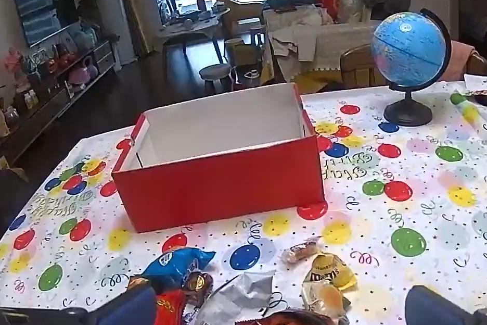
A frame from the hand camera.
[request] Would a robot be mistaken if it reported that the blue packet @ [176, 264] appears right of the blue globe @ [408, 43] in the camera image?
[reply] yes
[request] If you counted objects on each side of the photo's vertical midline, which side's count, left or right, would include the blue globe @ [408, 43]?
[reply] right
